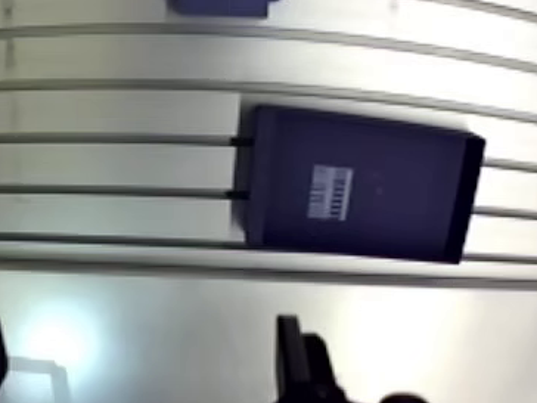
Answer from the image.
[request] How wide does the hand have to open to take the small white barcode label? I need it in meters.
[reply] approximately 0.039 metres
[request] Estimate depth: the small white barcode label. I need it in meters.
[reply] approximately 0.513 metres
